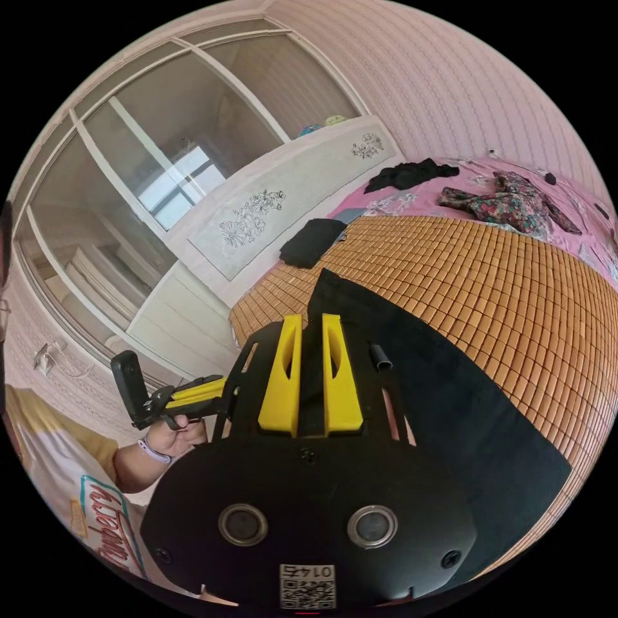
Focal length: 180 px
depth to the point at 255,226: 85.9 centimetres
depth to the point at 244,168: 73.1 centimetres
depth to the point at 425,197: 62.2 centimetres
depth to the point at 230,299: 93.0 centimetres
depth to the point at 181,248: 74.3 centimetres
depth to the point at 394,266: 46.9 centimetres
